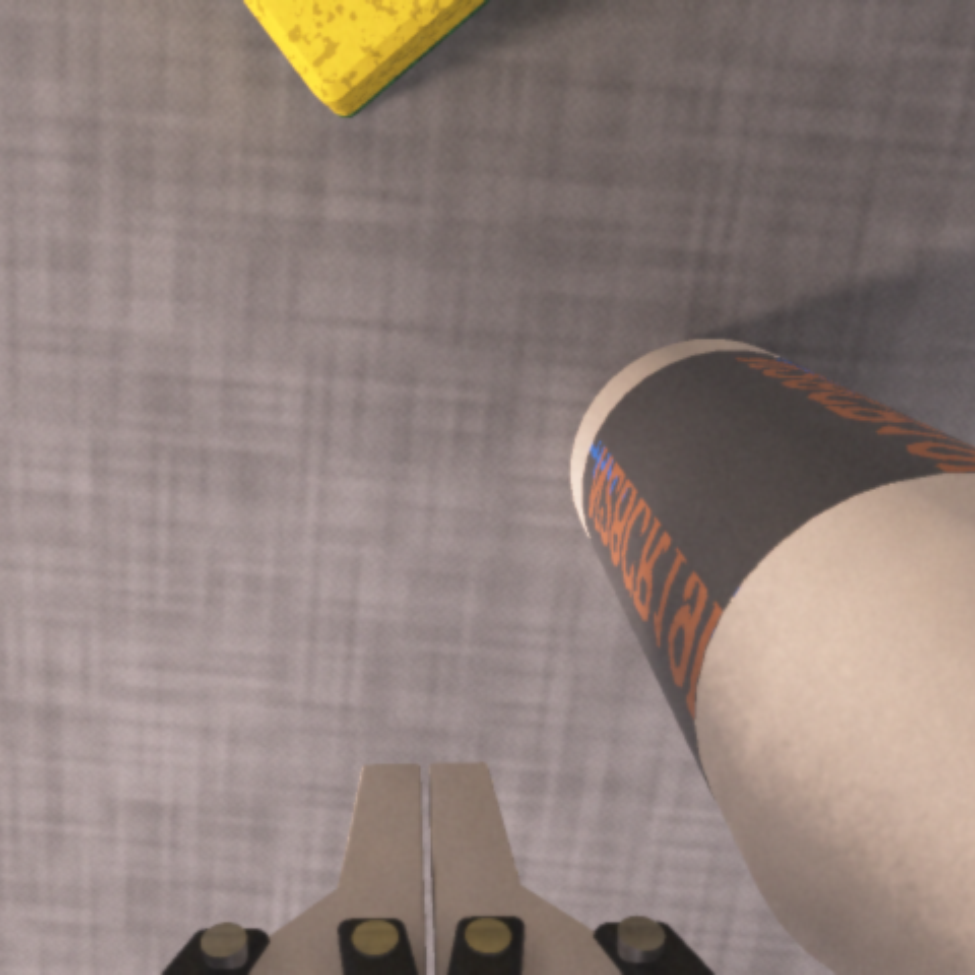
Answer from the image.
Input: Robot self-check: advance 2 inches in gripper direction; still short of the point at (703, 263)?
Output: Yes.
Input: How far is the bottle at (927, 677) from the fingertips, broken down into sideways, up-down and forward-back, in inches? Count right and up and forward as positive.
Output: (1.5, 1.9, -1.6)
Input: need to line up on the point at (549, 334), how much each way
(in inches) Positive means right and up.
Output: (1.0, 1.9)
